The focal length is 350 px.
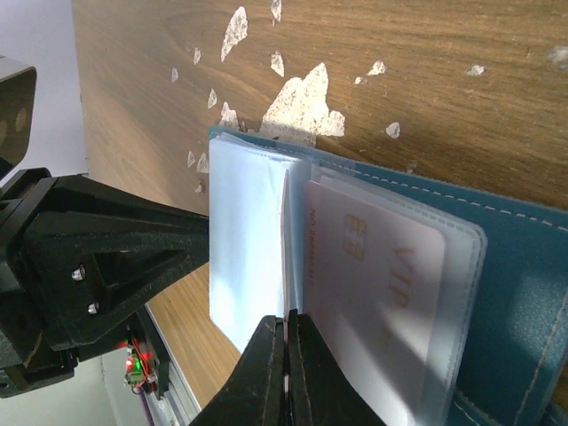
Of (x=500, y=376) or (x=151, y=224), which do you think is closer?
(x=500, y=376)

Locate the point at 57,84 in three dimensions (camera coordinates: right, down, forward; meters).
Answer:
(-0.327, -0.186, 0.492)

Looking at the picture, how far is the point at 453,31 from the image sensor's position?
0.079 metres

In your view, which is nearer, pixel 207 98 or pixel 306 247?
pixel 306 247

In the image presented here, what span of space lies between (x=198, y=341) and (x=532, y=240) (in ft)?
0.768

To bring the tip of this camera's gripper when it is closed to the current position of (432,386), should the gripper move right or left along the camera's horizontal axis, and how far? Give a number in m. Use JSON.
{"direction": "right", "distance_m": 0.034}

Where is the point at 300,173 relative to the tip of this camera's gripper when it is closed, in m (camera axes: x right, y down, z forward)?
(0.004, -0.046, 0.016)

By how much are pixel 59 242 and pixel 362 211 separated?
123 mm

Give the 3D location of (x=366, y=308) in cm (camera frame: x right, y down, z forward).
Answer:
(2.2, 2.5, 9.2)

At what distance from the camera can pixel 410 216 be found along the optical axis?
3.11 inches

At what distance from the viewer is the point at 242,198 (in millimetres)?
138

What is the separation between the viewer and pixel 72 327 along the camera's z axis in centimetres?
15.9

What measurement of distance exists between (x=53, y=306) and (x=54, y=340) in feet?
0.069

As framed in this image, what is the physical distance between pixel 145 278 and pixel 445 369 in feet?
0.475

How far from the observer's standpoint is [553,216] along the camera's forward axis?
6.7 centimetres

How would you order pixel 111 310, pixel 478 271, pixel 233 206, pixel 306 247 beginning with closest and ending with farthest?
pixel 478 271
pixel 306 247
pixel 233 206
pixel 111 310

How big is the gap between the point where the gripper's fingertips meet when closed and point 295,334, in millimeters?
17

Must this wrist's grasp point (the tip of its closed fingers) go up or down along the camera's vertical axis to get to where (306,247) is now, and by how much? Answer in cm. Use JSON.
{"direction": "up", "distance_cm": 2.2}

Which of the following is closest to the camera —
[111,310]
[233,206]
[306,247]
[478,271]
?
[478,271]

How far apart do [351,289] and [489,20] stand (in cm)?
7.1

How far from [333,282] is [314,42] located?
0.256 ft

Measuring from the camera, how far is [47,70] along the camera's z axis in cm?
47.9

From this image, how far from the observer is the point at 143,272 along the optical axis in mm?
180

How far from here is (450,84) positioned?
82mm

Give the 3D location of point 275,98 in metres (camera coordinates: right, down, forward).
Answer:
(-0.004, -0.045, 0.136)

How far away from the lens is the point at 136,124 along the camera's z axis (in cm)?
29.0

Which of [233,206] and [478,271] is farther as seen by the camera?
[233,206]
